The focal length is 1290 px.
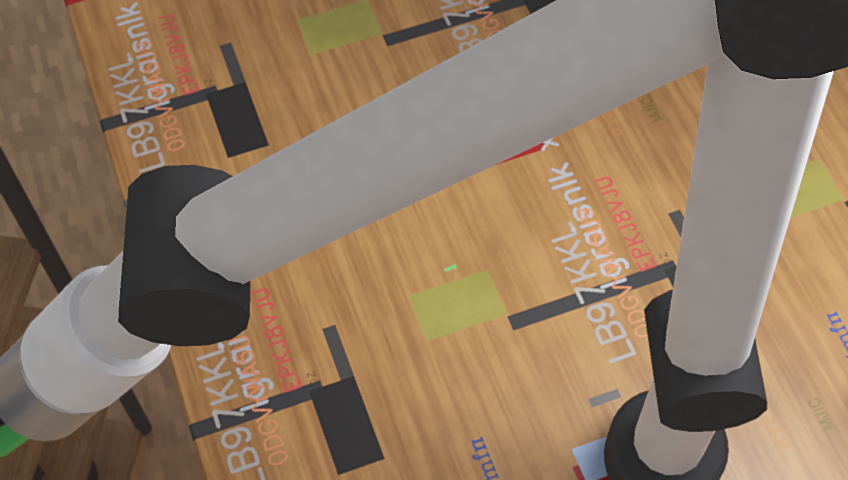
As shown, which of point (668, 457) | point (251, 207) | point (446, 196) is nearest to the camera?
point (251, 207)

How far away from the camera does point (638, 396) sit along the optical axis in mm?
832

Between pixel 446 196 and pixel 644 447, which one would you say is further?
pixel 446 196

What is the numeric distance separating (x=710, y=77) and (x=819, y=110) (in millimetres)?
44

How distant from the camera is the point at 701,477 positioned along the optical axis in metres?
0.80

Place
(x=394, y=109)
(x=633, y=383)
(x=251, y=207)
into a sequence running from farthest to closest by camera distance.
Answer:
(x=633, y=383), (x=251, y=207), (x=394, y=109)

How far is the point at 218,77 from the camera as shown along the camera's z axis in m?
1.00

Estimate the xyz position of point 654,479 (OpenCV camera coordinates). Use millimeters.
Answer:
(143, 149, 803)

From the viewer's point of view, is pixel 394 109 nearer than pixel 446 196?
Yes

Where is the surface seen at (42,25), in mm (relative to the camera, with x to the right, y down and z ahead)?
(-612, -344, 2071)

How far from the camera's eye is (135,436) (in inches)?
67.17

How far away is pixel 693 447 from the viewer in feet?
2.50

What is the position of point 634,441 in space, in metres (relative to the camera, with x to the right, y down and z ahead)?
(0.133, 0.127, 0.813)

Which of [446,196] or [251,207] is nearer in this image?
[251,207]

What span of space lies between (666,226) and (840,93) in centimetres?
18.5

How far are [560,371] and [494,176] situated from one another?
16.2cm

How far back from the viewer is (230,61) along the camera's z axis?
1012mm

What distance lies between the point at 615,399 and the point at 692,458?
0.09 metres

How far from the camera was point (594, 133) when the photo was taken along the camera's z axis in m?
0.97

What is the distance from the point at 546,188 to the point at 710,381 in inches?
12.17

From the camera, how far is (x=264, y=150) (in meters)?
0.97

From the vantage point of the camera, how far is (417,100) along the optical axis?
48.4 centimetres

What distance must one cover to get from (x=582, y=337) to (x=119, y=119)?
0.39m
